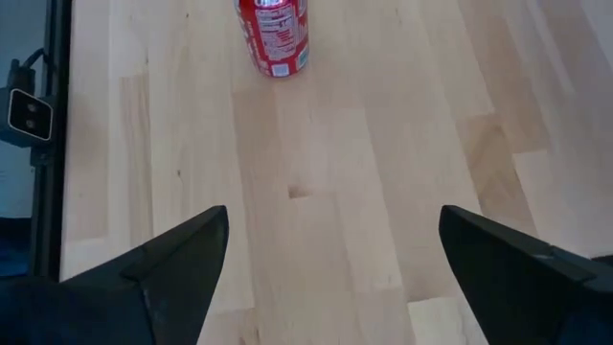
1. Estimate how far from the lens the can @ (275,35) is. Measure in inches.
About 11 inches
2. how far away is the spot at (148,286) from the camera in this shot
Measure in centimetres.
About 6 centimetres
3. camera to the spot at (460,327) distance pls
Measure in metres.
About 0.28 metres
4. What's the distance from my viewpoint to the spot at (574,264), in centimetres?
About 7 centimetres
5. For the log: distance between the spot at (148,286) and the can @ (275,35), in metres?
About 0.27 metres
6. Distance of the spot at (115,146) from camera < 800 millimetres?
Yes
